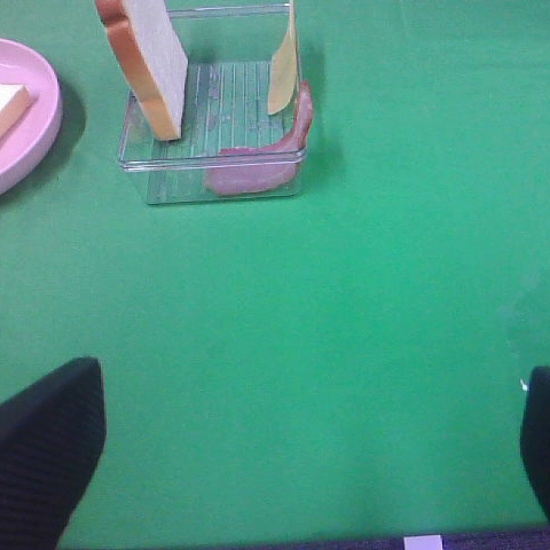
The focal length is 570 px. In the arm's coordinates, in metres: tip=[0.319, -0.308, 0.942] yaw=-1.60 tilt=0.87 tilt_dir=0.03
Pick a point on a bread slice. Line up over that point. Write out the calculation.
Bread slice: pixel (143, 40)
Where the gripper would land: (337, 507)
Gap right in the image ≈ -0.132 m
Gap up in the image ≈ 0.305 m
Image right, in the arm's axes = (cos(yaw), sin(yaw)) = (cos(-1.60), sin(-1.60)) = (-0.029, -1.000)
Image up, in the arm's axes = (-sin(yaw), cos(yaw)) = (1.000, -0.029)
Move = gap right × image right + gap up × image up = -0.132 × (-0.029, -1.000) + 0.305 × (1.000, -0.029) = (0.309, 0.123) m
Target = tip + move = (0.319, -0.308) + (0.309, 0.123) = (0.628, -0.185) m
Length of the move = √(0.309² + 0.123²) = 0.333 m
Lined up already (within 0.02 m)? 0.333 ≥ 0.02, so no
